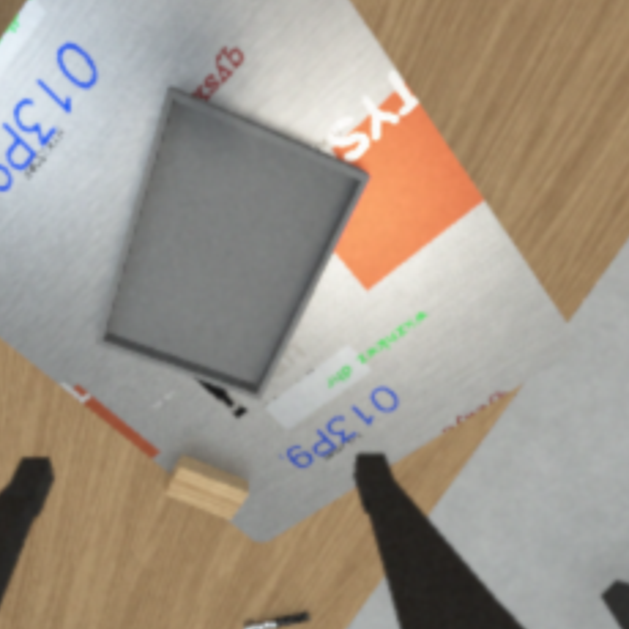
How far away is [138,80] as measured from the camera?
32.1cm

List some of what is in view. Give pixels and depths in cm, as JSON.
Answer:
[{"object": "bolt", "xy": [274, 622], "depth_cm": 49.9}, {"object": "block", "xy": [206, 488], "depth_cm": 41.5}, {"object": "tray", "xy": [225, 244], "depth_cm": 35.9}]

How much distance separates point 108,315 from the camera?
1.156 ft

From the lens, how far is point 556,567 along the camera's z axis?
1724mm

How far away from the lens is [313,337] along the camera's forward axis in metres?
0.394

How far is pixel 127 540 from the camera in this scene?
1.485 feet
